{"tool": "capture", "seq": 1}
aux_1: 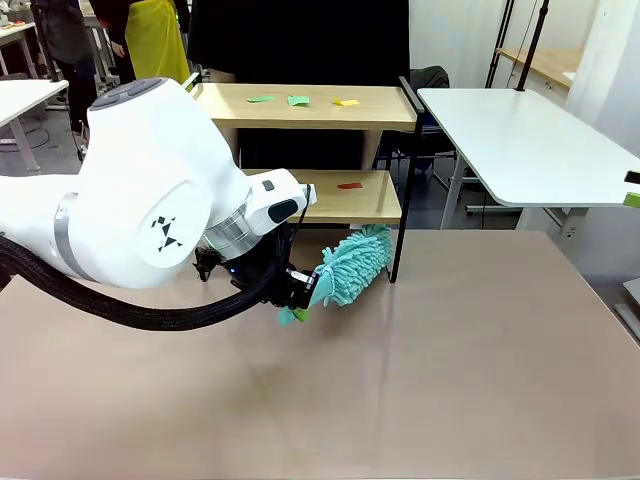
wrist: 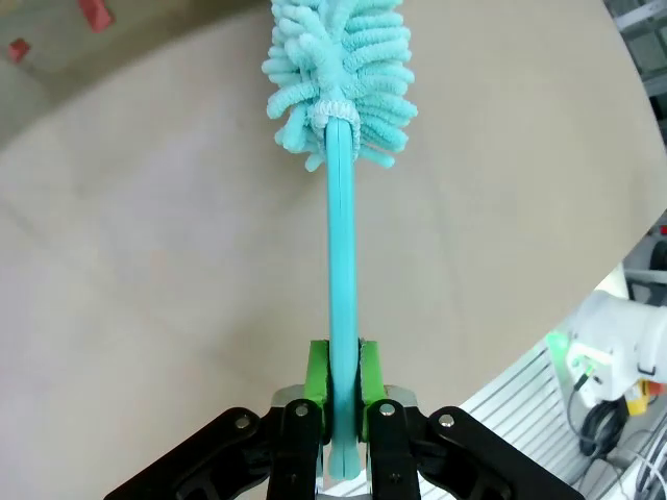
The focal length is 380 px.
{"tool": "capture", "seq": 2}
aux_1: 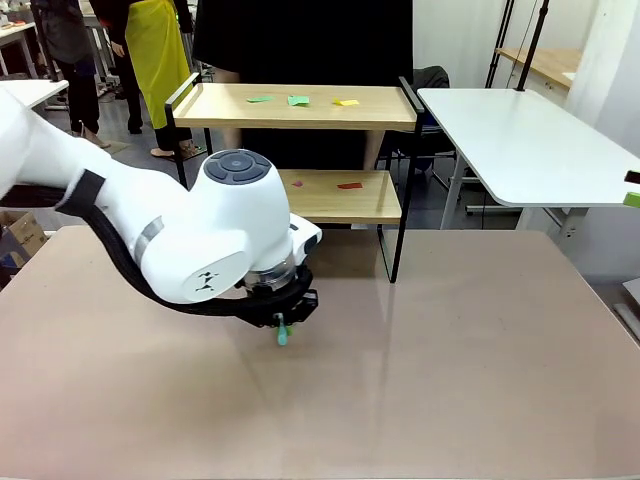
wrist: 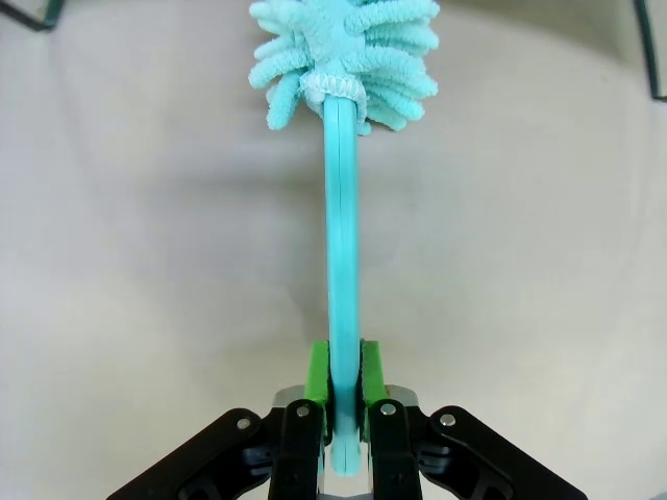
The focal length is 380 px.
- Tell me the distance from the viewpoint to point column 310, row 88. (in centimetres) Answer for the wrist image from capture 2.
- The camera is 12.0 cm from point column 310, row 88.
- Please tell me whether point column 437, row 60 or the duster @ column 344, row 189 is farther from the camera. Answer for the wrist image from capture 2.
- I think point column 437, row 60.
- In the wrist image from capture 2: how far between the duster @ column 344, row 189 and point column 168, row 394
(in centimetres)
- Straight line: 15.0 cm.
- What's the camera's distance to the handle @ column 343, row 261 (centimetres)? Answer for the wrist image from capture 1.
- Roughly 12.8 cm.
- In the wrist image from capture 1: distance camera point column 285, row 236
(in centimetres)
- Somewhere near 28.9 cm.
